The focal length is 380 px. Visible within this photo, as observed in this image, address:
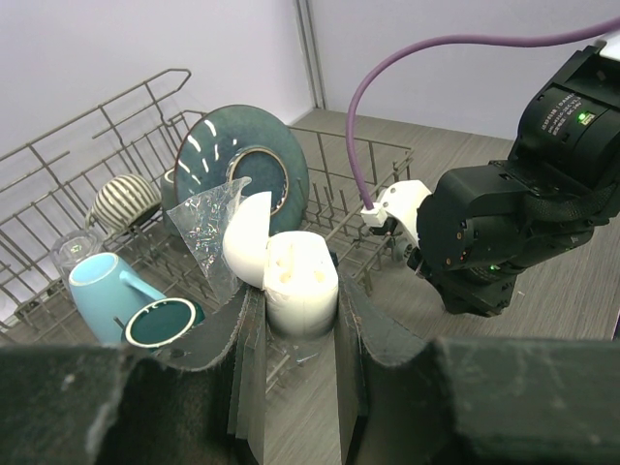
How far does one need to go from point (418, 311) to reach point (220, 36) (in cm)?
64.2

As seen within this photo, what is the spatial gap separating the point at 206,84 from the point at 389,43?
0.392 meters

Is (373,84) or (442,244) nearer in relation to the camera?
(442,244)

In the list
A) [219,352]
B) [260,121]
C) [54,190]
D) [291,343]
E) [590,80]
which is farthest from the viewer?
[54,190]

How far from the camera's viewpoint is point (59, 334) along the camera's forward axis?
0.542 meters

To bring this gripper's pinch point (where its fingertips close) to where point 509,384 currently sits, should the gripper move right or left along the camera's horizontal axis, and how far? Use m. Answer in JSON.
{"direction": "right", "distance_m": 0.020}

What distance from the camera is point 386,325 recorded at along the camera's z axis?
89 mm

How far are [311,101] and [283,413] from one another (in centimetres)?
81.6

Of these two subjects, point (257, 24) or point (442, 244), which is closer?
point (442, 244)

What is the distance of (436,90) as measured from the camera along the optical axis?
0.794 metres

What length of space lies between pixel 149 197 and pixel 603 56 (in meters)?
0.594

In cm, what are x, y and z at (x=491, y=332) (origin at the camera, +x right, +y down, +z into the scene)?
(20.6, 11.2, 43.1)

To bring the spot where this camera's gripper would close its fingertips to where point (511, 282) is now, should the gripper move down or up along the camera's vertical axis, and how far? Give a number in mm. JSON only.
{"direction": "down", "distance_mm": 28}

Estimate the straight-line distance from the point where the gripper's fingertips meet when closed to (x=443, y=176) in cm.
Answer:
15.4

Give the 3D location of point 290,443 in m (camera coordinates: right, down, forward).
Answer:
(-0.021, 0.211, 0.381)

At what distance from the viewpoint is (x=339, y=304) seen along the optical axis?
11.0 cm

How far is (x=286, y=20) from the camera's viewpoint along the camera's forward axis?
0.860 metres

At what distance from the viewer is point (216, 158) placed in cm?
47.0

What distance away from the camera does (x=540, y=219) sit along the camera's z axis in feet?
0.815

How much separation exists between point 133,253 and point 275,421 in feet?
1.313

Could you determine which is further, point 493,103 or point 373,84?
point 373,84

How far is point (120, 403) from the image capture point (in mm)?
34

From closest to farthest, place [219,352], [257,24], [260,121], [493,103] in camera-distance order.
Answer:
[219,352]
[260,121]
[493,103]
[257,24]

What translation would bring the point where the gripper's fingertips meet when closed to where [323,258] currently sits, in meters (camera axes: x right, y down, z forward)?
(0.007, -0.010, -0.021)

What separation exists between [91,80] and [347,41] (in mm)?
541

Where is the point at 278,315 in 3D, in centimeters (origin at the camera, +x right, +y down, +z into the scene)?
(-1.0, 2.5, 11.6)

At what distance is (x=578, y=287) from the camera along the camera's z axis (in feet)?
1.492
